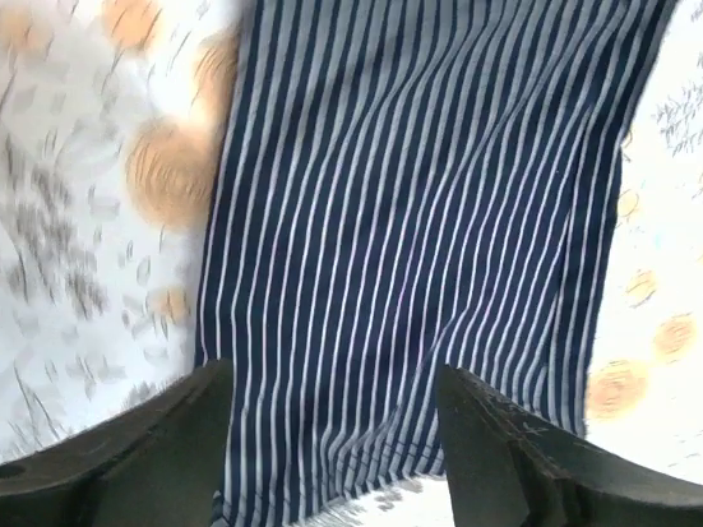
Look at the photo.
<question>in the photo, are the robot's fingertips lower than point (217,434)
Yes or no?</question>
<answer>no</answer>
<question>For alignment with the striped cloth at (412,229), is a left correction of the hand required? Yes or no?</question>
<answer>no</answer>
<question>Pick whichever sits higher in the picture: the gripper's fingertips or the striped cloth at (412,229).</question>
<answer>the striped cloth at (412,229)</answer>
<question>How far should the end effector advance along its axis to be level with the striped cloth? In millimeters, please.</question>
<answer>roughly 92 millimeters</answer>
